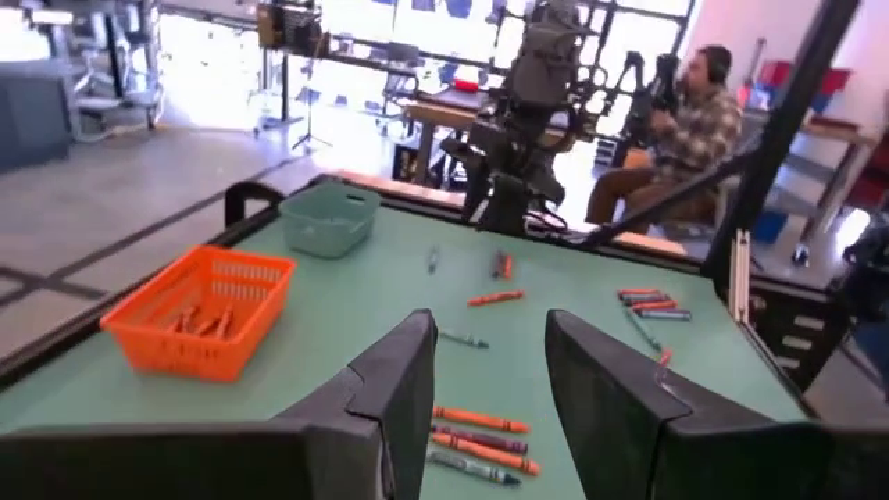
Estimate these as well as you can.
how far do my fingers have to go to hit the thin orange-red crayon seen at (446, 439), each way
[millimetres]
left: 13, then down: 230, then forward: 217
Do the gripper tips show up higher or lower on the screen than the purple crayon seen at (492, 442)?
higher
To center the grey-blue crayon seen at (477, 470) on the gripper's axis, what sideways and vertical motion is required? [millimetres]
right: 13, then down: 240
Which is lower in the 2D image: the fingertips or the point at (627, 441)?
the point at (627, 441)
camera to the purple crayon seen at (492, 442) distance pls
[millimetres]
396
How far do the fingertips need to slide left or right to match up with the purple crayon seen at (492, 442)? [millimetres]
right: 28
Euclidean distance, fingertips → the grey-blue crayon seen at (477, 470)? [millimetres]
307
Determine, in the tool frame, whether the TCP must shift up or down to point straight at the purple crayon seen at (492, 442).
down
